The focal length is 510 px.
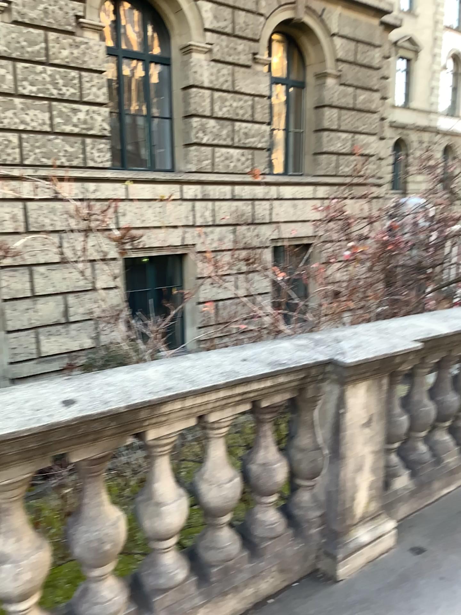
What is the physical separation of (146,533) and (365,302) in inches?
66.5

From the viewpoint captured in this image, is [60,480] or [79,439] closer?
[79,439]

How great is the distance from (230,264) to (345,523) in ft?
5.45

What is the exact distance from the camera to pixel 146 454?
184 centimetres

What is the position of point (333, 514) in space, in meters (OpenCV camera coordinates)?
(0.47, 0.96, 2.29)

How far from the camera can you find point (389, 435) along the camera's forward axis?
2.77 metres

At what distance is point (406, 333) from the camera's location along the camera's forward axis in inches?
93.3

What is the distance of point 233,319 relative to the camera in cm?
290

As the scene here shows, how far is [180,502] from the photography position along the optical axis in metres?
1.88

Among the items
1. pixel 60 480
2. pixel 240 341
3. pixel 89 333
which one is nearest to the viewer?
pixel 60 480

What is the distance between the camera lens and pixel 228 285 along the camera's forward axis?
3.28 meters

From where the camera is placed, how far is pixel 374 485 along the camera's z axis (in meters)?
2.44

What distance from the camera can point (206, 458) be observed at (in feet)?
6.51

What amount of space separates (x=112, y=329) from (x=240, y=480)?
0.95 meters

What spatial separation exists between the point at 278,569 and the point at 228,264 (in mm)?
1782

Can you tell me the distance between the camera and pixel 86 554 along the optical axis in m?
1.67

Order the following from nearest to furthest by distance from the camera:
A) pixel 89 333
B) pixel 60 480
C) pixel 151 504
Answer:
pixel 151 504 < pixel 60 480 < pixel 89 333

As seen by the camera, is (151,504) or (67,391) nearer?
(67,391)

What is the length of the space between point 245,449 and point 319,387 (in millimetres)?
418

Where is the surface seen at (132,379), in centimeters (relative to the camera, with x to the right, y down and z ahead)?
(-32, 26, 165)

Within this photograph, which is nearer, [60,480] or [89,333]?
[60,480]

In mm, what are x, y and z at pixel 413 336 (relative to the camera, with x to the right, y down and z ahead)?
(851, 165, 2355)

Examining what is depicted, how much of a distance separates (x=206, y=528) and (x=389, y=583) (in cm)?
90
